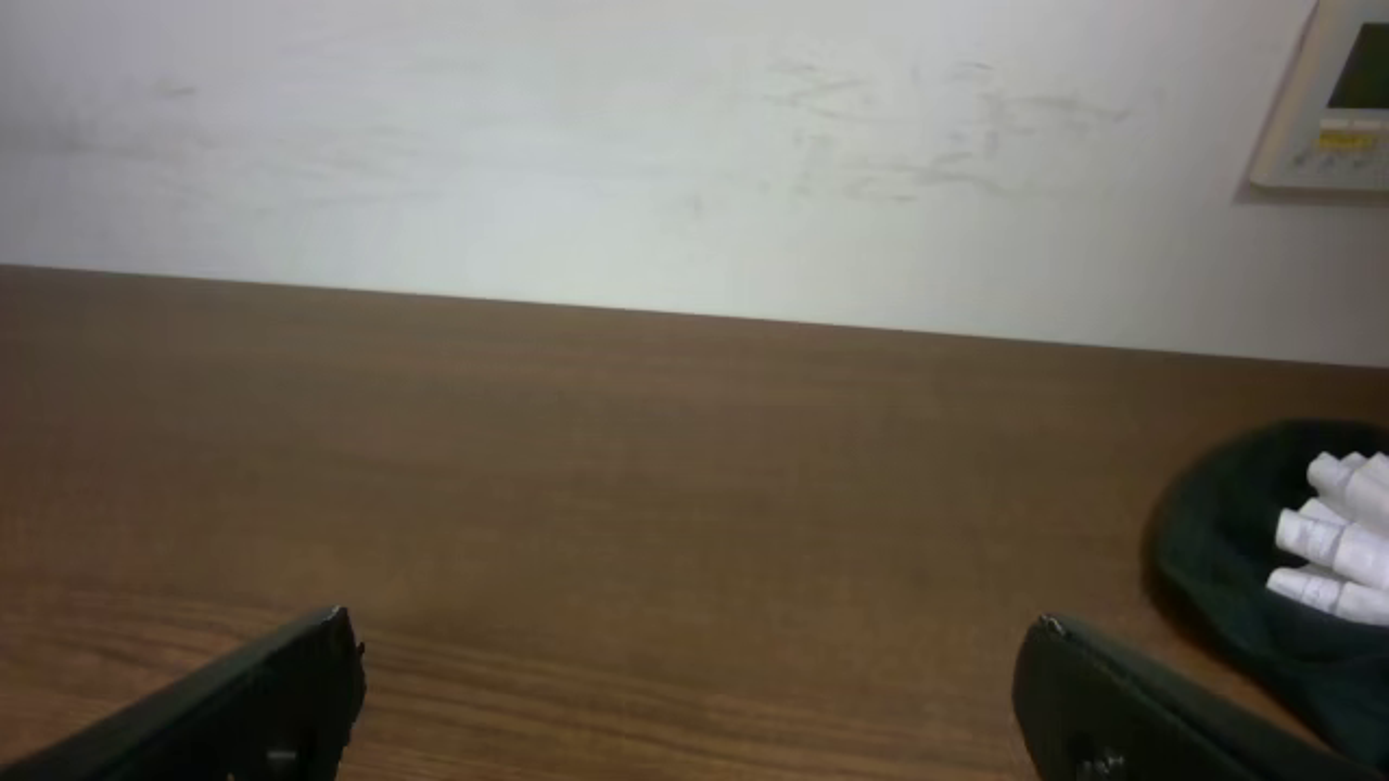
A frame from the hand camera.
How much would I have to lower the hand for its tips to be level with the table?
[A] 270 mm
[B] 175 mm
B

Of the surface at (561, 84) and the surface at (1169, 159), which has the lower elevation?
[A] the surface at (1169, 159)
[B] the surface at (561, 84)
A

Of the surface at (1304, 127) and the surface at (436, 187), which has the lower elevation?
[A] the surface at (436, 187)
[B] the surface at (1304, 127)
A

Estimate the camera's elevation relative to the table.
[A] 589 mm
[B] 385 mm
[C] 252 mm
C

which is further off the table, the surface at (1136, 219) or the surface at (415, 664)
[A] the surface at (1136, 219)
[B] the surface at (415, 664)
A

